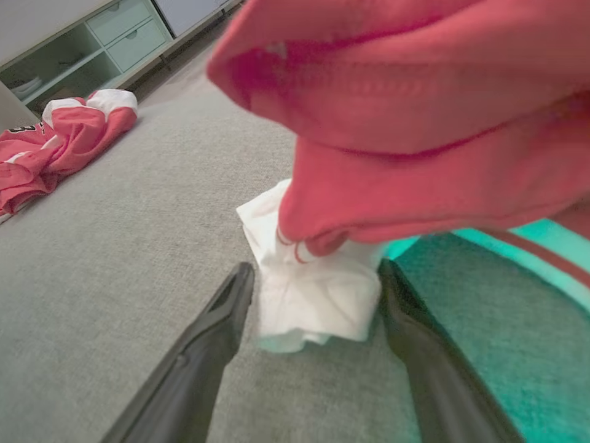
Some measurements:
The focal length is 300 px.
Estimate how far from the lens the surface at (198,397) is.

65 mm

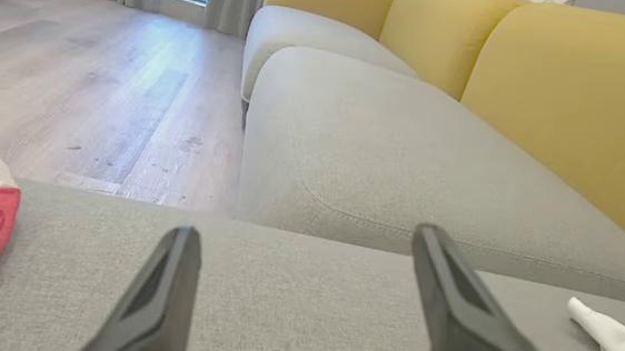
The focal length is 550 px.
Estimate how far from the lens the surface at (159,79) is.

2131 mm

